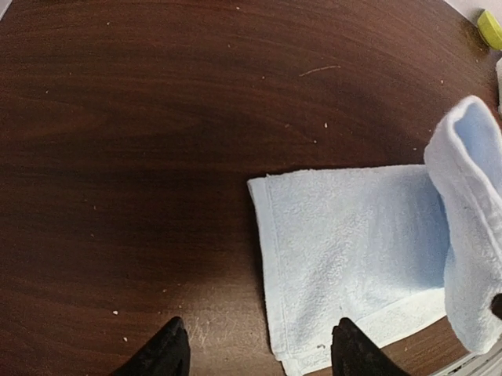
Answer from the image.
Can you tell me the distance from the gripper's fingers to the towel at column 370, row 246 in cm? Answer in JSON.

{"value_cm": 16.6}

